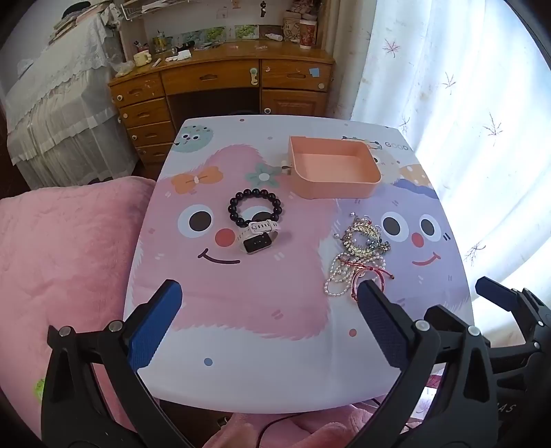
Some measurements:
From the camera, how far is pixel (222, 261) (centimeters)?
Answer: Maybe 32.9 cm.
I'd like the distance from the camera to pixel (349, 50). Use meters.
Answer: I'd say 0.632 m.
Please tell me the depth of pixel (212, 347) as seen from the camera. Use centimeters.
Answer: Somewhere near 25.5 cm.
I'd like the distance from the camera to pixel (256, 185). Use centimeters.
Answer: Approximately 41.3 cm.
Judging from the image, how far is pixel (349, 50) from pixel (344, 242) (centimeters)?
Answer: I get 81.1 cm.
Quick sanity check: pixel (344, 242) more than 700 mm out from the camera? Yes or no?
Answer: No.
